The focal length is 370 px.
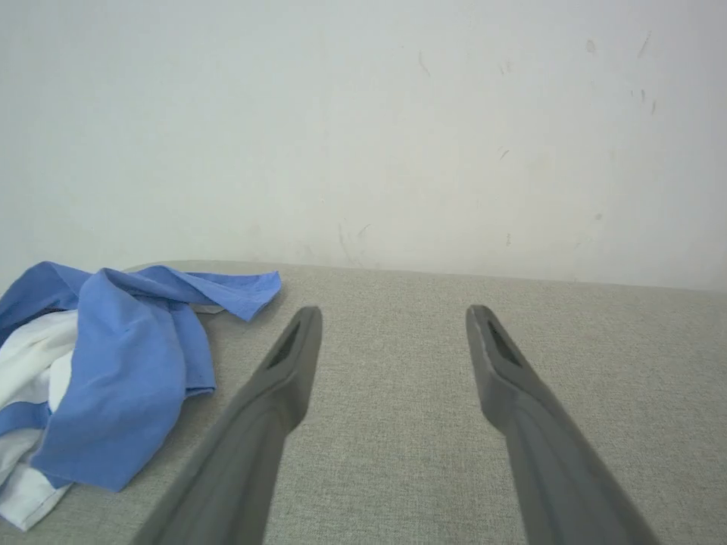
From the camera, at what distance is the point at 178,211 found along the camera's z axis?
651 millimetres

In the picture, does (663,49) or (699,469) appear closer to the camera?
(699,469)

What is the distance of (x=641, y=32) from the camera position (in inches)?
15.36

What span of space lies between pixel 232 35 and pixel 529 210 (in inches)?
18.59

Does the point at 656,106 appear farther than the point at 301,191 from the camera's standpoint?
No

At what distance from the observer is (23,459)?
253 millimetres

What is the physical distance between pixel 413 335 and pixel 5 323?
339mm

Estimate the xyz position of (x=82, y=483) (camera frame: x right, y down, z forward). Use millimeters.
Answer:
(-158, 119, 223)

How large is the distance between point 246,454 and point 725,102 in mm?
640

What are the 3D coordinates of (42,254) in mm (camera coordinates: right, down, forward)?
(-613, -34, 760)

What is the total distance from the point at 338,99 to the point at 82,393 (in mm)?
431

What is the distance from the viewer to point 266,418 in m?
0.07

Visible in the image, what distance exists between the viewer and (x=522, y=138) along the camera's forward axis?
482mm

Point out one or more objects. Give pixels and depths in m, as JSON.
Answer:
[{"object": "garment", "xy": [100, 379], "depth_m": 0.235}]

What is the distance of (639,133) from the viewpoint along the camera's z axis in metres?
0.45

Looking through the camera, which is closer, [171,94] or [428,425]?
[428,425]

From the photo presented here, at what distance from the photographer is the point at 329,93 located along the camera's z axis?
0.50 metres

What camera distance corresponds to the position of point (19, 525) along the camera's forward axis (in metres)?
0.22
